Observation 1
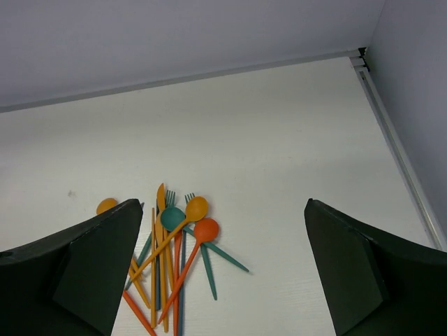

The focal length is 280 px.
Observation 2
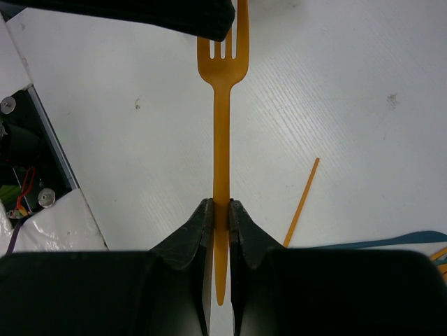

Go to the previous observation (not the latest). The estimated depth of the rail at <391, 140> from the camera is 51 centimetres.
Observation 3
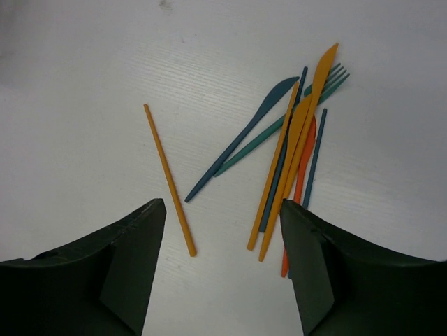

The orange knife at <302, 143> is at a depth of 29 centimetres.
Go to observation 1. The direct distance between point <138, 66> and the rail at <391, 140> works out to 56 centimetres.
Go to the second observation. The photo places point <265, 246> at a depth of 8 centimetres.
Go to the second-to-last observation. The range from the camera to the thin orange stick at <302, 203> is 35 centimetres.
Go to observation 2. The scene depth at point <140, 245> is 38 centimetres.
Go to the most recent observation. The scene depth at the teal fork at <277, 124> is 30 centimetres.
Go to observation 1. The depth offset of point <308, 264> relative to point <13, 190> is -15 centimetres.
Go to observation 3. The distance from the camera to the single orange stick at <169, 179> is 32 centimetres.
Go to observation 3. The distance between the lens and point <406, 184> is 28 centimetres.
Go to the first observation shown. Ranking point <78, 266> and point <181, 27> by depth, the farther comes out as point <181, 27>.
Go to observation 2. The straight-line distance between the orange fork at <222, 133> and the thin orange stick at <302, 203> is 26 centimetres.
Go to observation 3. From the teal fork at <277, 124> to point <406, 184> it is 15 centimetres.
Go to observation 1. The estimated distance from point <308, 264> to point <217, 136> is 29 centimetres.
